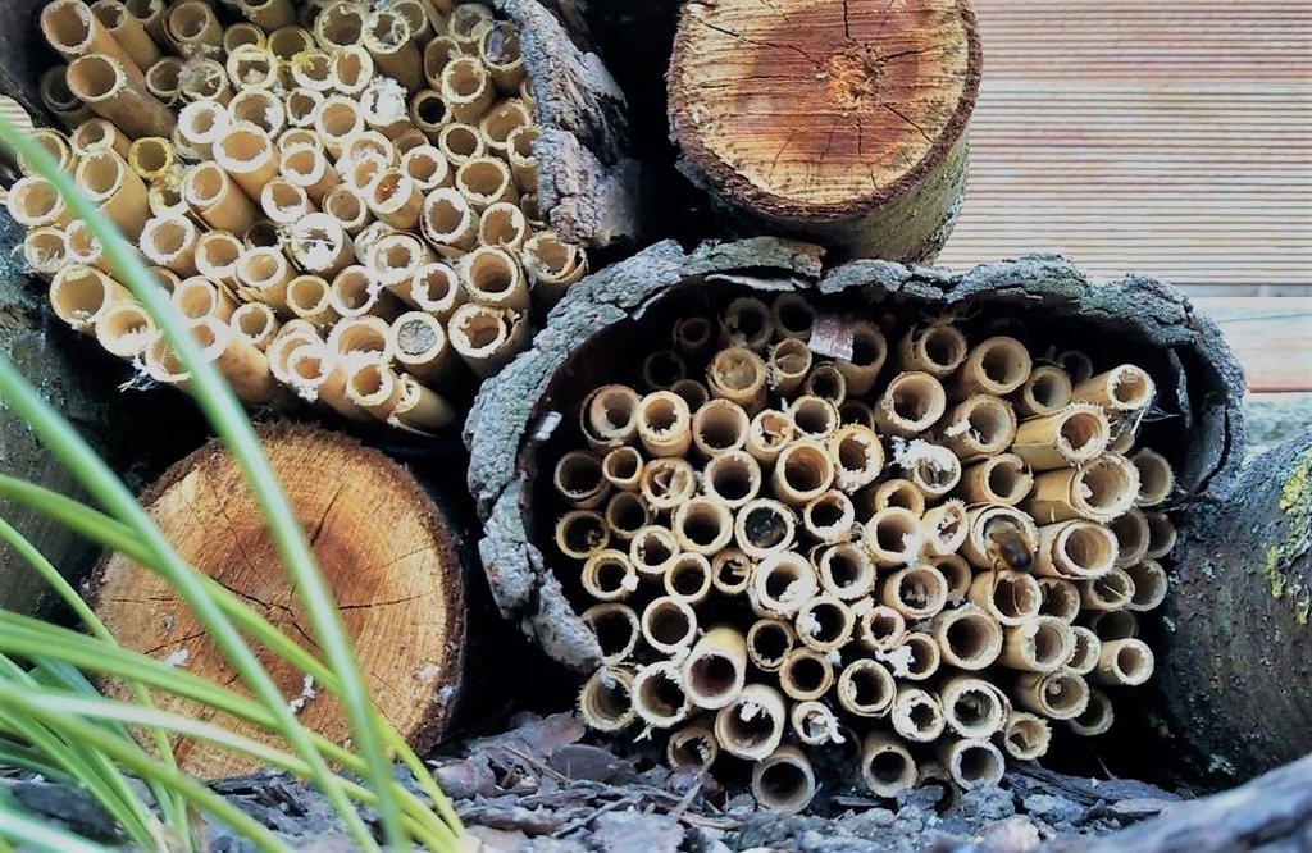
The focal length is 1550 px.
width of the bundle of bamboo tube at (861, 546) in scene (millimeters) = 160
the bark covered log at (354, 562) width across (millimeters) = 93
